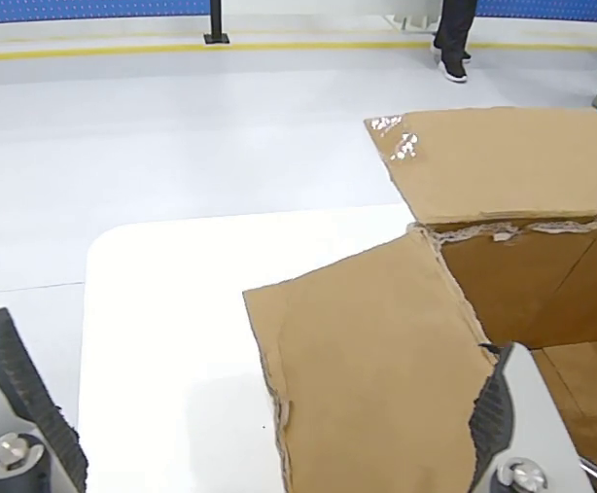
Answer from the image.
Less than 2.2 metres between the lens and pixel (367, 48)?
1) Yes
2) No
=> 2
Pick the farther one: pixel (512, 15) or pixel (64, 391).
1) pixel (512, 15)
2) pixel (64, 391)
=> 1
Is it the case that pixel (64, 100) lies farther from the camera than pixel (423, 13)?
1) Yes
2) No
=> 2
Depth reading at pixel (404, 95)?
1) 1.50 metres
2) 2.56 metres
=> 2
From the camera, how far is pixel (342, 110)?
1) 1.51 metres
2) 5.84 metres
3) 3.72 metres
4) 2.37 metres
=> 4
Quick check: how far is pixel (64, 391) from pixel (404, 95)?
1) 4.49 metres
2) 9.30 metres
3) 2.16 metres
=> 3
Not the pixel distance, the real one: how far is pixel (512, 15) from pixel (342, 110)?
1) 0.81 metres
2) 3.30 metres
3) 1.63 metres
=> 3
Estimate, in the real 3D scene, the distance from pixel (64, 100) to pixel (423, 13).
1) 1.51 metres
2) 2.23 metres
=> 2
